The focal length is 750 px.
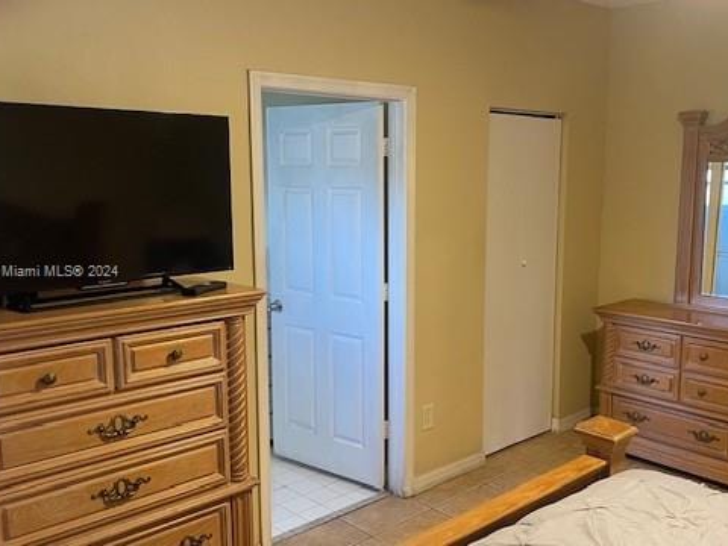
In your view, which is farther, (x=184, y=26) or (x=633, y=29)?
(x=633, y=29)

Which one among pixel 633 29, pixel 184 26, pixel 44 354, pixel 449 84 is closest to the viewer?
pixel 44 354

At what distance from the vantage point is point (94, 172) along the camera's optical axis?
88.8 inches

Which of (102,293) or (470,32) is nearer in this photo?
(102,293)

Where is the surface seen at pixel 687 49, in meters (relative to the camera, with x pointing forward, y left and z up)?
(4.08, -1.79, 1.24)

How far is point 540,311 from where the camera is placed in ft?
14.3

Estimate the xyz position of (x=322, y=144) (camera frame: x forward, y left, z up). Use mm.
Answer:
(3656, 202, 624)

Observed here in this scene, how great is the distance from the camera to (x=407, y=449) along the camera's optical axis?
364 cm

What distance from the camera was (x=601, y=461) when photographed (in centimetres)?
233

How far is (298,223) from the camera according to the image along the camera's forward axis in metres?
3.82

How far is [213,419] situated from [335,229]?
58.0 inches

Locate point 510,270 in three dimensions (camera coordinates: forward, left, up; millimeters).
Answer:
(4127, -813, 13)

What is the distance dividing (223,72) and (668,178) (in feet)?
8.77

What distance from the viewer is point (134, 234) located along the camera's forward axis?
237 centimetres

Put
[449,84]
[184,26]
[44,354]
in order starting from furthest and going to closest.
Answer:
1. [449,84]
2. [184,26]
3. [44,354]

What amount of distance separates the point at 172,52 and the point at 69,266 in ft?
2.92

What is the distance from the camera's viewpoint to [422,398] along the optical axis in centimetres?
368

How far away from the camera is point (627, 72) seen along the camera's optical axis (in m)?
4.36

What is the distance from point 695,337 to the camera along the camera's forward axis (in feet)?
12.1

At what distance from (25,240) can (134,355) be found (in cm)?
44

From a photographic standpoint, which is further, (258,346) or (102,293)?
(258,346)

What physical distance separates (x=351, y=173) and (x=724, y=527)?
2.30 m

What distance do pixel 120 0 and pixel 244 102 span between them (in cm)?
56
